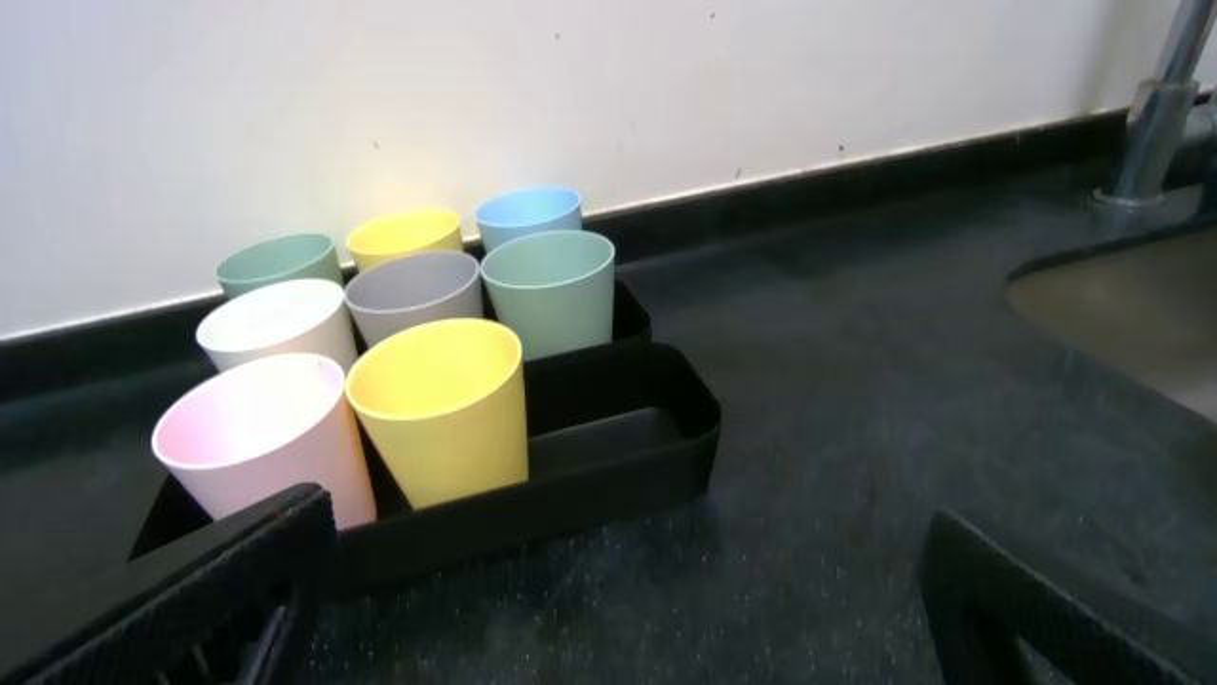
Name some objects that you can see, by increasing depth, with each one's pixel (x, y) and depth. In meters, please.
- pink cup: [263, 427], 0.285 m
- yellow cup: [442, 402], 0.298 m
- blue cup: [554, 290], 0.329 m
- black plastic tray: [617, 430], 0.344 m
- white cup: [309, 316], 0.349 m
- gray cup: [390, 297], 0.371 m
- metal sink: [1147, 311], 0.394 m
- green cup: [293, 255], 0.425 m
- yellow cup: [379, 240], 0.429 m
- blue cup: [516, 214], 0.434 m
- metal faucet: [1162, 118], 0.474 m

